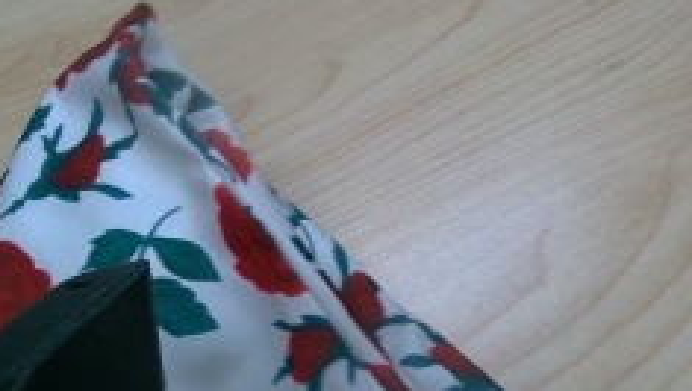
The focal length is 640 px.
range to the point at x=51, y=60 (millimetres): 235
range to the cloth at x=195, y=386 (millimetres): 131
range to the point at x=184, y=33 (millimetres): 241
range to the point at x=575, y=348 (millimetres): 166
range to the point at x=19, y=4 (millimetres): 253
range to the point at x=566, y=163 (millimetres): 203
